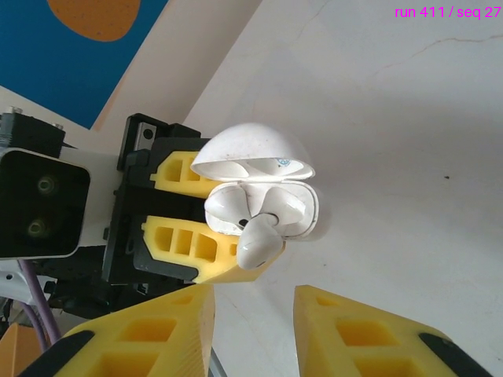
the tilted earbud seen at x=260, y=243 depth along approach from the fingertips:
1.2 centimetres
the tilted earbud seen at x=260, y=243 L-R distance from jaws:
right by 0.2 centimetres
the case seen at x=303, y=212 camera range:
10.3 centimetres
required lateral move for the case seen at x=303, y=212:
right
